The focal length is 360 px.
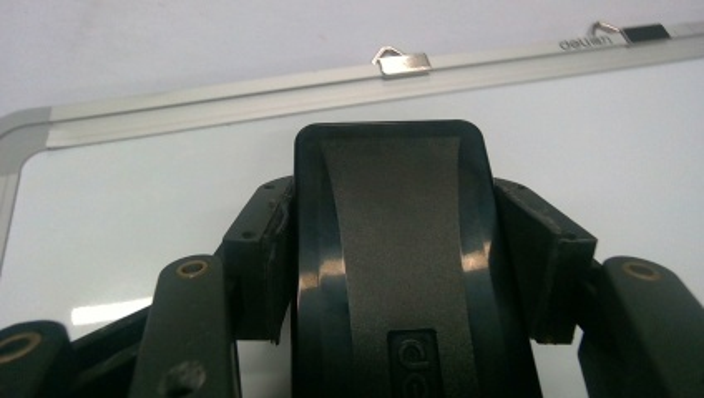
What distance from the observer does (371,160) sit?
0.292ft

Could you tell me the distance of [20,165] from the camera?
4.63 inches

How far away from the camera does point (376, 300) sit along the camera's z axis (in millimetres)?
75

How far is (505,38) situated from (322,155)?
0.121 metres

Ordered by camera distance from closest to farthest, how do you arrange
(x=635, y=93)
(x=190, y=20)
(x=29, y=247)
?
(x=29, y=247) → (x=635, y=93) → (x=190, y=20)

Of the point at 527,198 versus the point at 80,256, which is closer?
the point at 527,198

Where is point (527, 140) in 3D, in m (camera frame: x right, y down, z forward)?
(0.063, -0.021, 0.129)

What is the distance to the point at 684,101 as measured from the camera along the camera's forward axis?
0.138 m

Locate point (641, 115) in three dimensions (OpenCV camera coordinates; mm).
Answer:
(109, -32, 135)

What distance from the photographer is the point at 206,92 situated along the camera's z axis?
0.129m

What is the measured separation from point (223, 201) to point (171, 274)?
5.5 centimetres

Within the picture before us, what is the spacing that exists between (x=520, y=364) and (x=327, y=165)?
60mm

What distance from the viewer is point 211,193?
11.8 cm

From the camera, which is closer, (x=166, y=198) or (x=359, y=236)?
(x=359, y=236)

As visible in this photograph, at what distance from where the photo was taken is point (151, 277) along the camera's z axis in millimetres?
107

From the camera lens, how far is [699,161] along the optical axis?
0.132 m

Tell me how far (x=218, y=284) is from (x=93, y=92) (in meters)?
0.129

